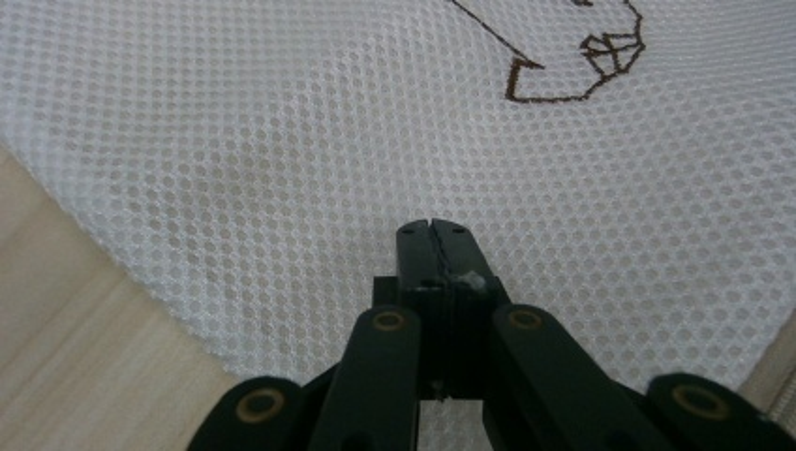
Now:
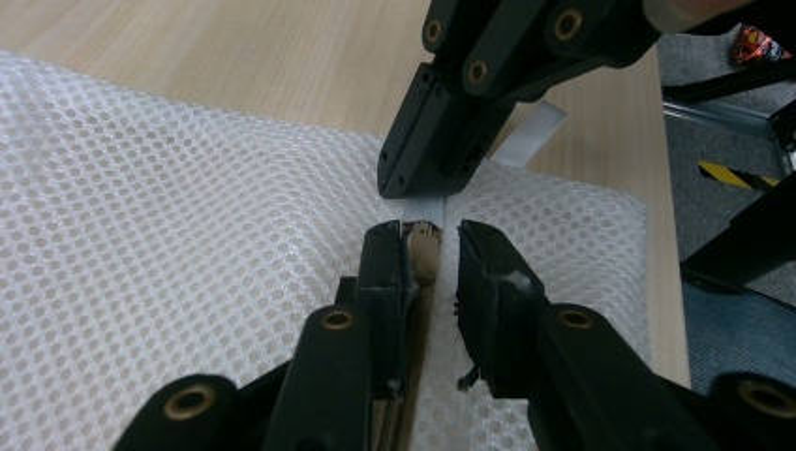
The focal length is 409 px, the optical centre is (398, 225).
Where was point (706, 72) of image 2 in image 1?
out of view
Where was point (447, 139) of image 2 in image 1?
moved
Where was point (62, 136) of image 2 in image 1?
out of view
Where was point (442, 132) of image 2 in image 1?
moved
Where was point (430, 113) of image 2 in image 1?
moved
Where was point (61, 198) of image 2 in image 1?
out of view
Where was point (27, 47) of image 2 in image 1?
out of view
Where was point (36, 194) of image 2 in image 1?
out of view
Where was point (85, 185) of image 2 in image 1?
out of view
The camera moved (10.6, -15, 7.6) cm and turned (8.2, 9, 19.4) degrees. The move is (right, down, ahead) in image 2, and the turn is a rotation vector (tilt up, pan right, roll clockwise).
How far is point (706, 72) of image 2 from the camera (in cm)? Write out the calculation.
Same point in image 1: out of view, so can't triangulate
Depth by eye ≈ 128.1 cm
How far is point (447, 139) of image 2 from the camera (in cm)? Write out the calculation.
Same point in image 1: it moved, so can't triangulate
Depth by eye ≈ 10.7 cm
